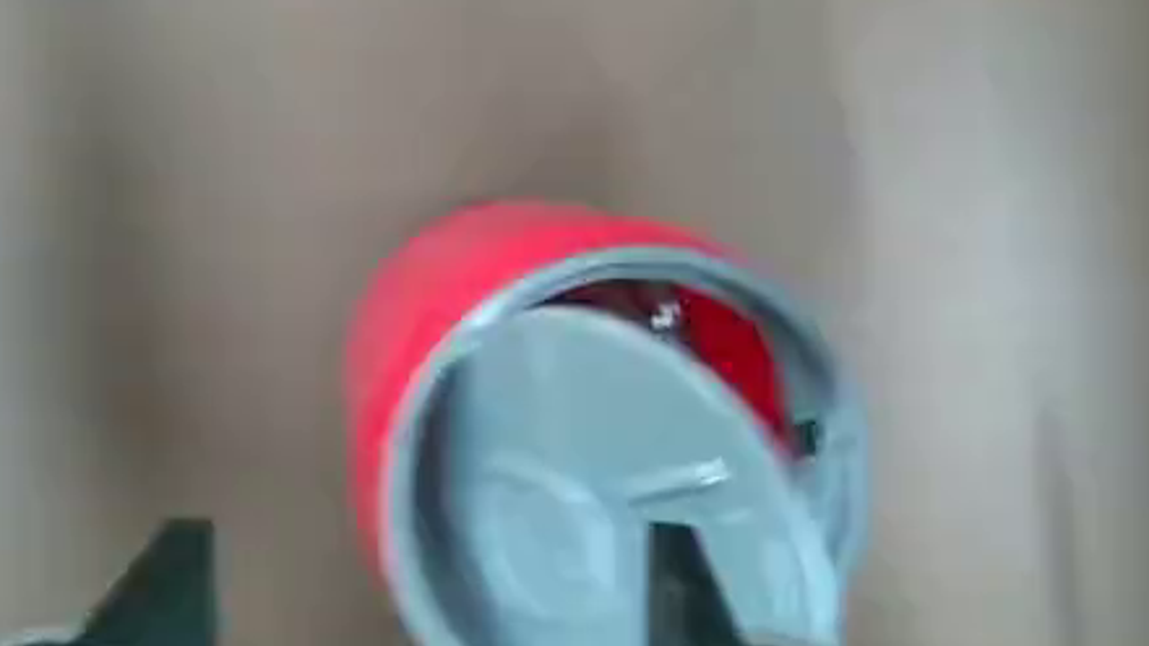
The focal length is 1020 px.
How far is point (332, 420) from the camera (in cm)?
51.9
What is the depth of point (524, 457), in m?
0.327
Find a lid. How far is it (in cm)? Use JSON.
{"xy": [577, 425], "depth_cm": 32.8}
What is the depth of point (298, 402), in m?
0.516
